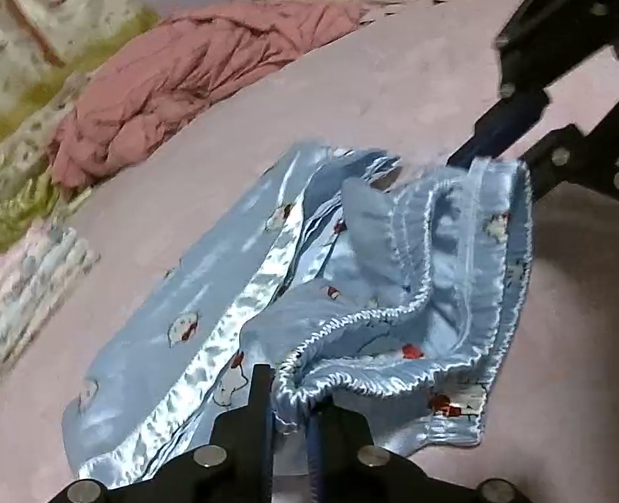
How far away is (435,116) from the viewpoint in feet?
1.17

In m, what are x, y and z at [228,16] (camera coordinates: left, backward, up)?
(0.224, -1.031, 0.684)

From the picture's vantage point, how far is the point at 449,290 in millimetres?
136

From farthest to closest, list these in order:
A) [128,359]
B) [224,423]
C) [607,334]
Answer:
[128,359] → [607,334] → [224,423]

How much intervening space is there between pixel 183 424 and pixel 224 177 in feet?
1.28

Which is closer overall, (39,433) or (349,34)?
(39,433)

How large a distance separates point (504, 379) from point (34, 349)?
54.6cm

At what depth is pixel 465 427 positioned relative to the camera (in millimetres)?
139

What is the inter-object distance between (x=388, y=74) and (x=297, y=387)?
0.52 meters

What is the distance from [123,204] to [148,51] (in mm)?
610

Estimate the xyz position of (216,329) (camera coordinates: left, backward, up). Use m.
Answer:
(0.055, -0.235, -0.046)

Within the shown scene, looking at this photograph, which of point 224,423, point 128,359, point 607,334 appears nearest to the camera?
point 224,423

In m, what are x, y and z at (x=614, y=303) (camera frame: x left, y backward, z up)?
(-0.137, -0.144, -0.021)

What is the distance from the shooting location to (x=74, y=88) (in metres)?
1.13

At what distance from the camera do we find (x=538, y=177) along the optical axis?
139 millimetres

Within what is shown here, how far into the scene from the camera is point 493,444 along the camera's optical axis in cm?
13.3

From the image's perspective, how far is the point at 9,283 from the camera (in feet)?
1.58

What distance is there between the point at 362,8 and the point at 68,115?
0.86 metres

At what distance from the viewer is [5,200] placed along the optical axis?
3.440 feet

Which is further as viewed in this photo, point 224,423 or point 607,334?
point 607,334

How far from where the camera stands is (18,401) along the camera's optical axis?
359 millimetres

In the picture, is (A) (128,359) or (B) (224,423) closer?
(B) (224,423)

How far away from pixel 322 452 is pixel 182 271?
0.25 metres
